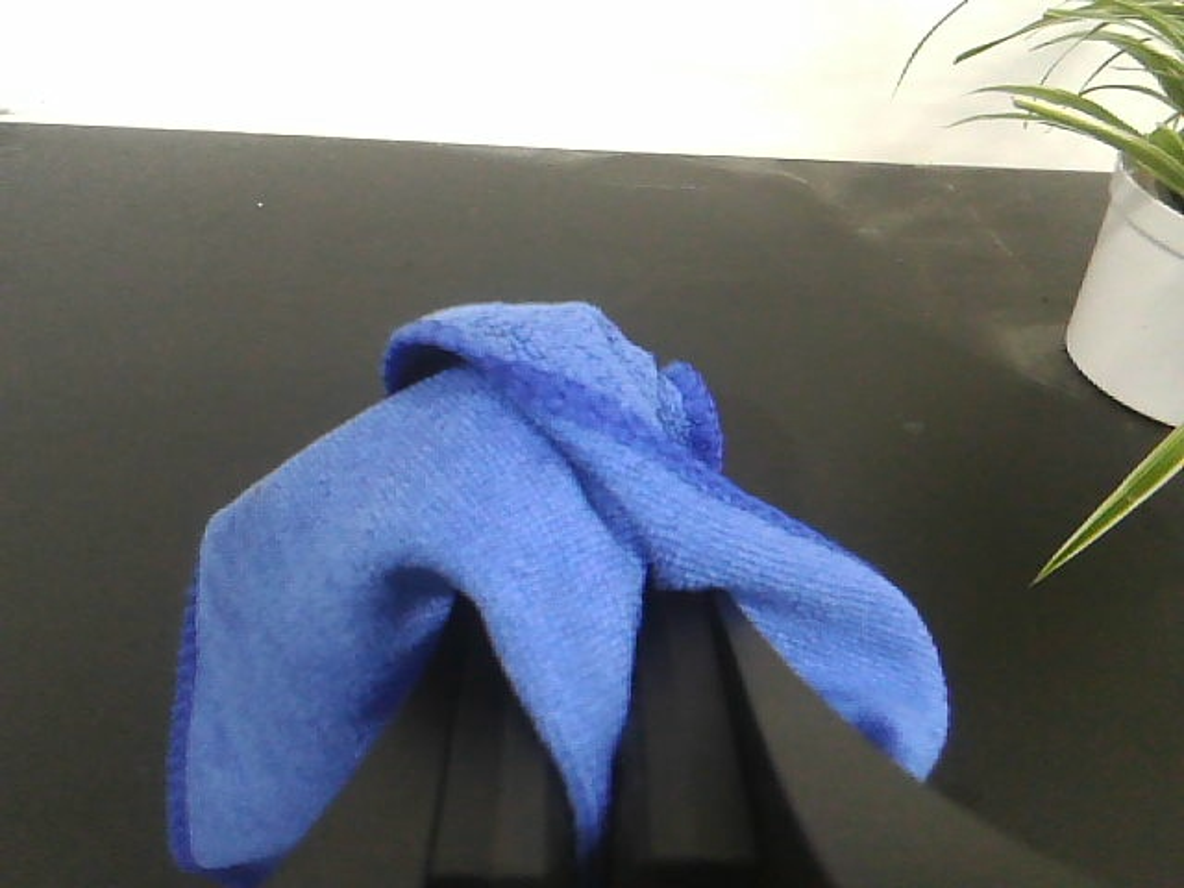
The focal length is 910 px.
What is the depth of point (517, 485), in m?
0.105
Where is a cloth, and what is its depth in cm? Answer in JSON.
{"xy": [531, 476], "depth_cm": 10.6}
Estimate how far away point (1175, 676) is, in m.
0.413
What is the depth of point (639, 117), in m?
0.813
